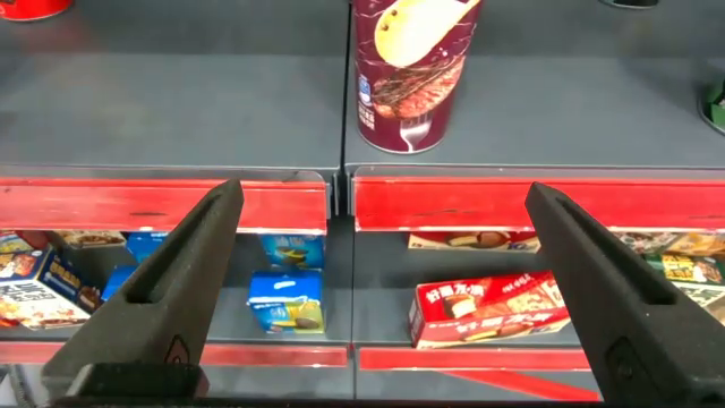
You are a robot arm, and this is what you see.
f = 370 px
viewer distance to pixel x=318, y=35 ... 14.2 inches.
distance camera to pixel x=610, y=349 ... 3.3 inches.
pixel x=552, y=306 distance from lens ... 20.3 inches.
